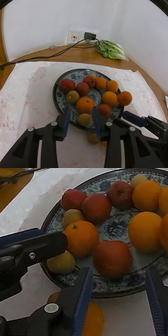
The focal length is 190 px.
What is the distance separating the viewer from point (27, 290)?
0.197 meters

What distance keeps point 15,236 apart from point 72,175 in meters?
0.202

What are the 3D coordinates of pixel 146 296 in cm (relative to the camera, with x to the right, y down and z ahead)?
(4.8, 3.6, 14.4)

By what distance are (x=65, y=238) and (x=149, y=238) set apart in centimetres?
6.6

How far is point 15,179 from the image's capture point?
44.3cm

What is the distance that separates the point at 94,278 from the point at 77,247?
0.101ft

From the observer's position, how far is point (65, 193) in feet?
0.707

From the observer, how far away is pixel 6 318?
18.6 centimetres

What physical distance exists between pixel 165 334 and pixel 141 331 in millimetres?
68

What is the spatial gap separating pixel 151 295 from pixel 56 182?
0.286 metres

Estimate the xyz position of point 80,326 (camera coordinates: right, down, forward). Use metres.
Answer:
(-0.003, 0.034, 0.082)

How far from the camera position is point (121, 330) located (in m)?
0.136

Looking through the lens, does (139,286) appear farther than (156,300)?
Yes

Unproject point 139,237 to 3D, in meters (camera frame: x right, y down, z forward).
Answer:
(0.043, -0.011, 0.145)

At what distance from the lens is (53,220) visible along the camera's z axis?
0.230 metres

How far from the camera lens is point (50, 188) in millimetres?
317

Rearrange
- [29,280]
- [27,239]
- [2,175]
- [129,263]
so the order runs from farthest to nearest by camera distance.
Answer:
1. [2,175]
2. [29,280]
3. [129,263]
4. [27,239]

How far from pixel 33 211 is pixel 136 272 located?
0.203 meters

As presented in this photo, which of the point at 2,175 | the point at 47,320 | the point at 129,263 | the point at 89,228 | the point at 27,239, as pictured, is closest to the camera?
the point at 47,320

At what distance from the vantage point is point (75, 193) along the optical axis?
0.210 m

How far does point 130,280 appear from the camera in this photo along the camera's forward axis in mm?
149
